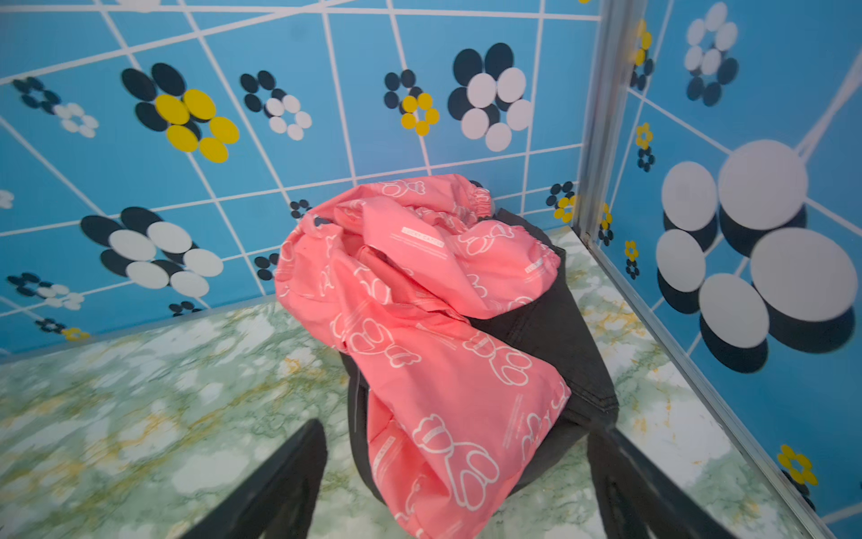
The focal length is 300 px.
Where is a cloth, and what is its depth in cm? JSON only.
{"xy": [393, 261], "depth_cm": 28.8}
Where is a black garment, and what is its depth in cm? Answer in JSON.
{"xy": [546, 330], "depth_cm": 33.5}
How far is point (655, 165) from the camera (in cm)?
40.1
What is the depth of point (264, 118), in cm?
40.2
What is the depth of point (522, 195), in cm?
54.8
